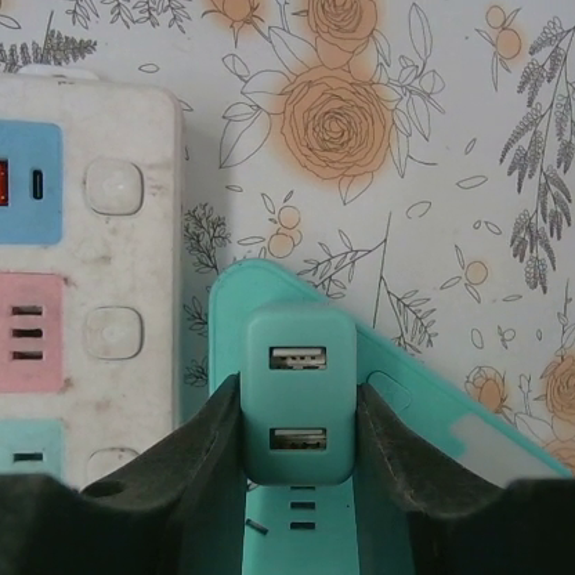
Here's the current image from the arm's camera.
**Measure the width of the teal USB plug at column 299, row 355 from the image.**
Around 2.5 centimeters.

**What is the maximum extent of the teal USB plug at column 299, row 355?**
Around 4.0 centimeters.

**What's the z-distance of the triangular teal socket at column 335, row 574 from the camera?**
Around 16.6 centimeters.

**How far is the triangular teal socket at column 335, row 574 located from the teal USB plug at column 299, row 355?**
Around 8.4 centimeters.

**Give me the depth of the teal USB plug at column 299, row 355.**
Around 12.0 centimeters.

